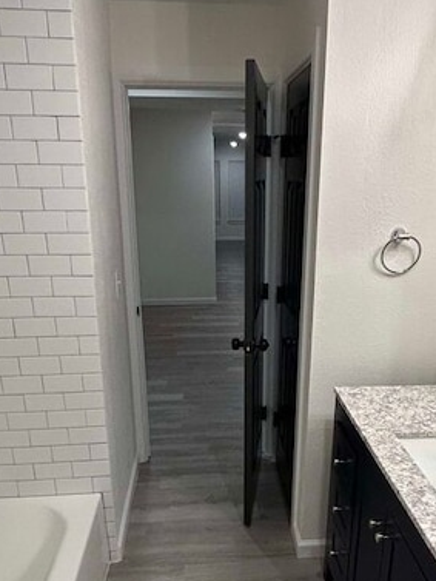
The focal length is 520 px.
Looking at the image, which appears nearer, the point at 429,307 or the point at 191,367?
the point at 429,307

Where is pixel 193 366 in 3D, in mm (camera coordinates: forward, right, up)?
(4672, -212, -721)

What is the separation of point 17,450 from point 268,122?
6.44 feet

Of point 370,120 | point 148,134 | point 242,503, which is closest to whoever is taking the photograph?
point 370,120

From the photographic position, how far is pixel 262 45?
107 inches

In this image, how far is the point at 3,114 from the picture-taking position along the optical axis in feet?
6.25

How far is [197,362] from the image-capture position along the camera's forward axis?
4.74 metres

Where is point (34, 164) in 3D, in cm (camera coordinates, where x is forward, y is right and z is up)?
(194, -63, 42)

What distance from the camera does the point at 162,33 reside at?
2.67 meters

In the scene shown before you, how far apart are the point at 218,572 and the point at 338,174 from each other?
1.75 m

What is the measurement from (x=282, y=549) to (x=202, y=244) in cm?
479

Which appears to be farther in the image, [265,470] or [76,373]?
[265,470]

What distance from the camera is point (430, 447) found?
1563mm

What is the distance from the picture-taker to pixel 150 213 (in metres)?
6.60

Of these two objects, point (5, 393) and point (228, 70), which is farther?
point (228, 70)

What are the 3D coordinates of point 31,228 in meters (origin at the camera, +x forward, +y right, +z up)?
(1.98, -0.67, 0.20)

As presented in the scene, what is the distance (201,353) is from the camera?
16.3 ft

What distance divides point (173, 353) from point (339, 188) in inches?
132

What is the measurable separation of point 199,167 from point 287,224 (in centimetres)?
399

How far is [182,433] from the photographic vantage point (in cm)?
347

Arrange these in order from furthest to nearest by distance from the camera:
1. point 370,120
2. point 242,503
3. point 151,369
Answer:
point 151,369
point 242,503
point 370,120

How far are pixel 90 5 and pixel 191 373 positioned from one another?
116 inches

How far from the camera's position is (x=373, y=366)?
2.05 metres
